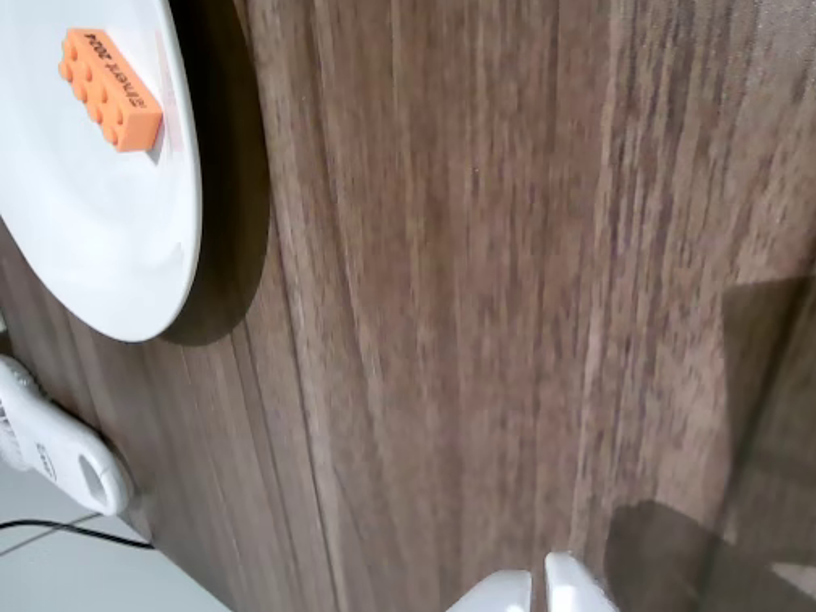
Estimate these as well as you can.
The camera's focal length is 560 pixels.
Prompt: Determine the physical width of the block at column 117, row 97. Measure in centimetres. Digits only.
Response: 1.9

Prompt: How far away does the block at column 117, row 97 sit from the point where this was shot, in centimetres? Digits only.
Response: 17.1

